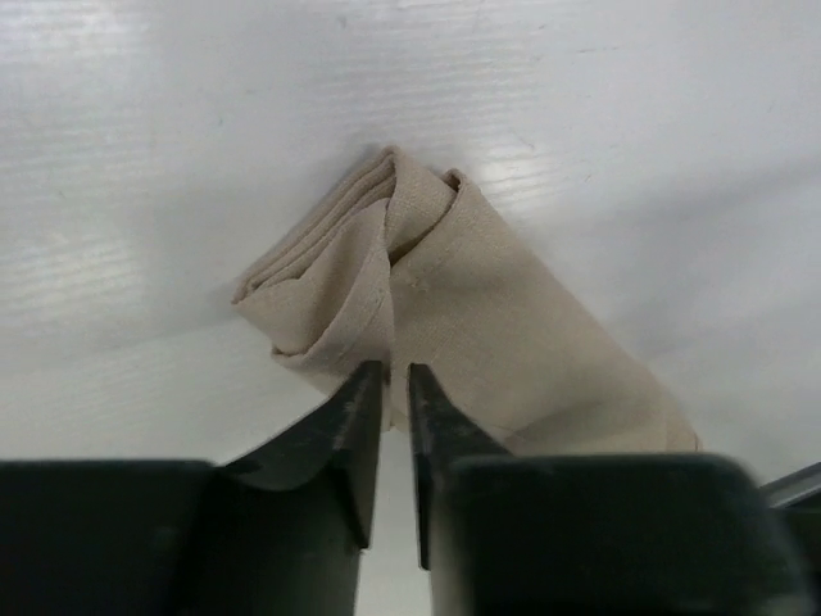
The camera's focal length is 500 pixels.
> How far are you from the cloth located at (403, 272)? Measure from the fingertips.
3.7 centimetres
